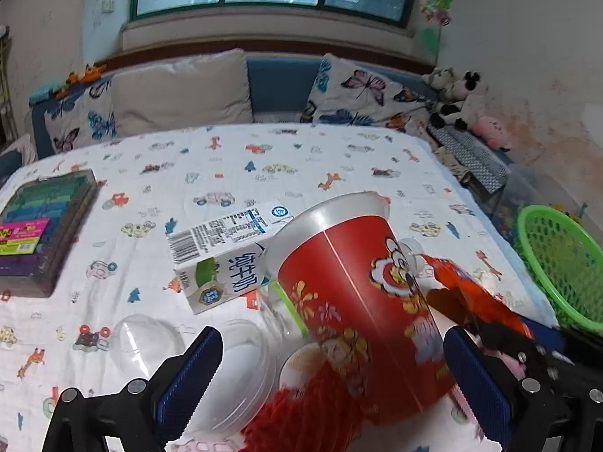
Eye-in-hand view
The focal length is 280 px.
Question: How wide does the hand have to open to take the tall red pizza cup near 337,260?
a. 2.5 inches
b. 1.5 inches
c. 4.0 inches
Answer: a

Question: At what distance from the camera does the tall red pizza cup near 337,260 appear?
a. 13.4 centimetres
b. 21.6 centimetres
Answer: a

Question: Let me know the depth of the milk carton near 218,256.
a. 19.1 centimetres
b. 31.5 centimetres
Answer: a

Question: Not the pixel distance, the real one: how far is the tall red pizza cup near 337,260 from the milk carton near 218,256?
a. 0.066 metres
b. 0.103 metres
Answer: b

